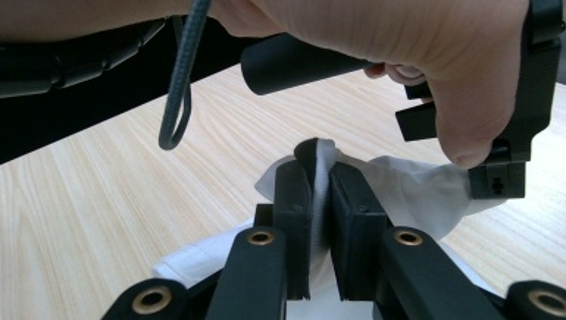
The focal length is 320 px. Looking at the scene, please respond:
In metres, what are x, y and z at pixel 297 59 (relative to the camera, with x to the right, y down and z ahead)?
(0.006, -0.038, 0.120)

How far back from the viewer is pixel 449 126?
0.246 ft

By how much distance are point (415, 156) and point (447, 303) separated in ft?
0.836

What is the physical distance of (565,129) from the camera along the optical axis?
310 mm

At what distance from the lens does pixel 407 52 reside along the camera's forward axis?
2.10 inches

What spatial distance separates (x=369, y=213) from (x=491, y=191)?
0.332 feet

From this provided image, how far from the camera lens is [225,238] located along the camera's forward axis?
24.8 centimetres

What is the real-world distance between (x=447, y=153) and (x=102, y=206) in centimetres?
28.6

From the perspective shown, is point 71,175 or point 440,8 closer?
point 440,8

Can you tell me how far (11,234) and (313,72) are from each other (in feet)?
0.972

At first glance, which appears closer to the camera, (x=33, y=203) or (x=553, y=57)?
(x=553, y=57)

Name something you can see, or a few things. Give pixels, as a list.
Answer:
- cloth (406, 187)

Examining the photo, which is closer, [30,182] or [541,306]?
[541,306]

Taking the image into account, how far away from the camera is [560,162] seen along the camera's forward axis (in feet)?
0.919

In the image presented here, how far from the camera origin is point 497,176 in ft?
0.460

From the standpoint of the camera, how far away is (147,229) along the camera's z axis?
26.0 centimetres

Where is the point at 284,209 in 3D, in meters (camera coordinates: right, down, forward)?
(0.000, 0.014, 0.093)

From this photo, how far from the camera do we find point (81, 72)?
0.068m
